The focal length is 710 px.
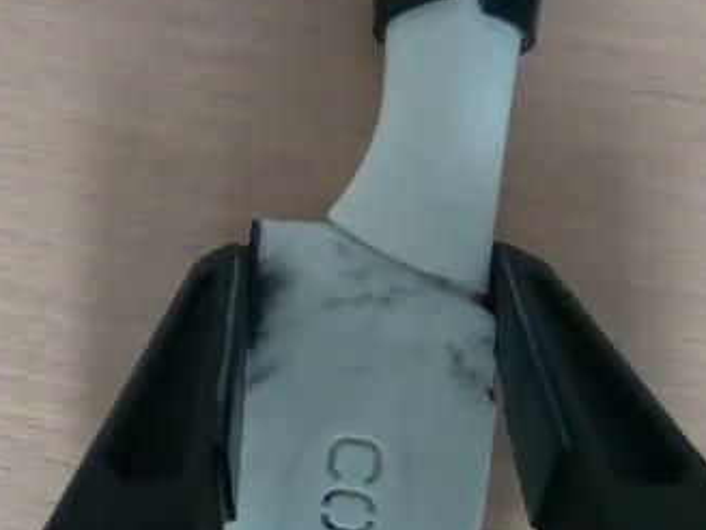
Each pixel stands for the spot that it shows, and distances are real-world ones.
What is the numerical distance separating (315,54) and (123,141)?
43 mm

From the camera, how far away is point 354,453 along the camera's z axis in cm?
11.7

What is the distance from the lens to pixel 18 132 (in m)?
0.142

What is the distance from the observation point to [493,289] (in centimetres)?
12.6

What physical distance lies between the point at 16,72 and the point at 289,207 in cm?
6.3

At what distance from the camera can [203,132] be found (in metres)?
0.144

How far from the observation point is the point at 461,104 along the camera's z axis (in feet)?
0.407

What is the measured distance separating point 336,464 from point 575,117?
0.278 feet

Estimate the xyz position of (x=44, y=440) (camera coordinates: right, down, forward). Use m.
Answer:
(-0.064, 0.036, 0.141)

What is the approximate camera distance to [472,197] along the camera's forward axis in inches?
4.91

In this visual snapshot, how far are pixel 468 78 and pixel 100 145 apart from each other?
7.5 centimetres

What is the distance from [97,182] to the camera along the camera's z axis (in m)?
0.143

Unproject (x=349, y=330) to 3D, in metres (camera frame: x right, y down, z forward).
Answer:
(-0.001, 0.011, 0.122)

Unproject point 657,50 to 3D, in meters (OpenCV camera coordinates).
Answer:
(0.061, -0.043, 0.147)

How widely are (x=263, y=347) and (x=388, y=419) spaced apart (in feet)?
0.080

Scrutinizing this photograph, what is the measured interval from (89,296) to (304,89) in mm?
61

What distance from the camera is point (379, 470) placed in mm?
117

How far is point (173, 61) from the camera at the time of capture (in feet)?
0.471
